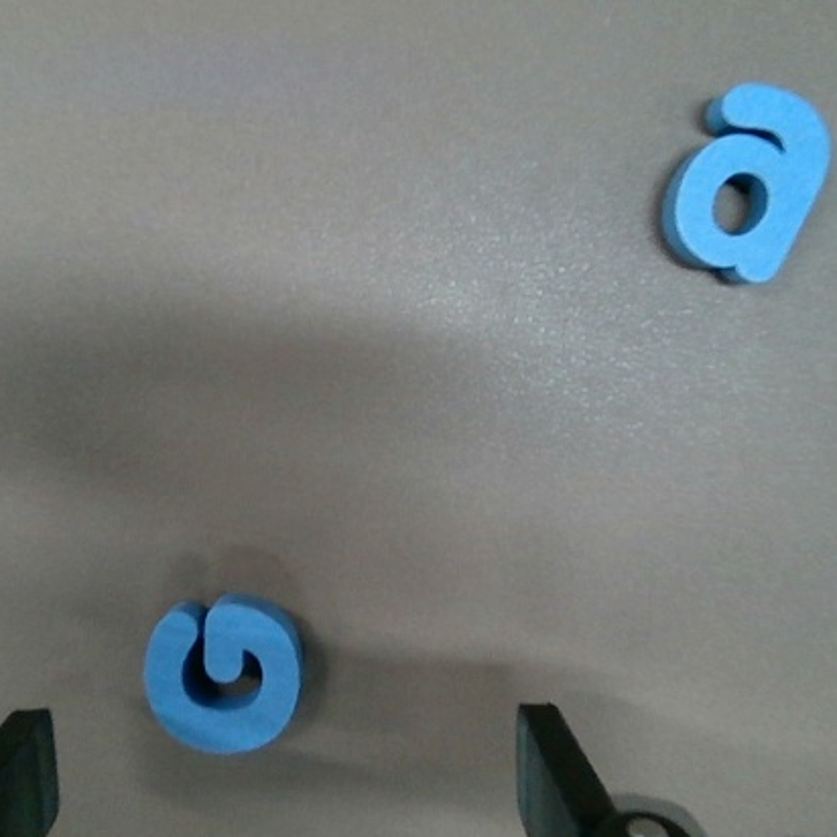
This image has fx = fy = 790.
> From the wrist cam's point of view, where is the round blue letter located at (222, 671) relative to the gripper's aim, horizontally and vertically? Answer in a sentence.
Aligning the claw with the round blue letter located at (222, 671) in the gripper's own frame takes 0.012m left and 0.014m up.
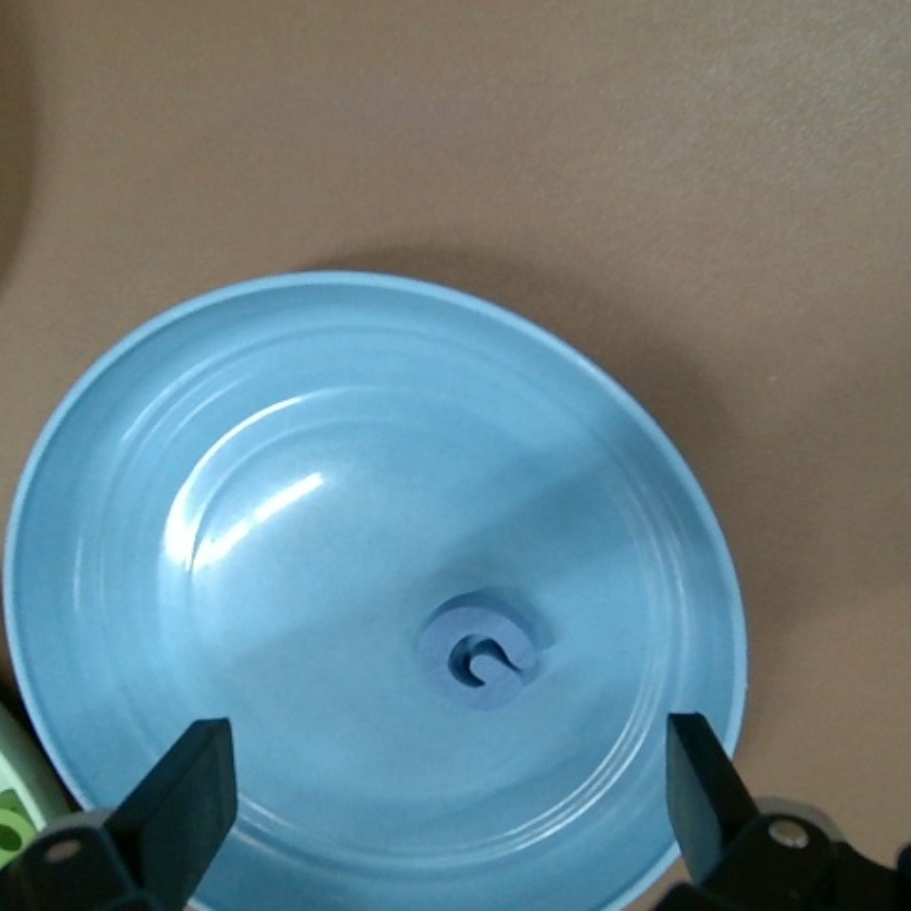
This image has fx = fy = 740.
> From the wrist cam's point of view, where is the blue plate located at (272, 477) relative to the gripper's aim, horizontally and vertically? Answer in a sentence.
Aligning the claw with the blue plate in the gripper's own frame takes 0.052m left and 0.050m up.
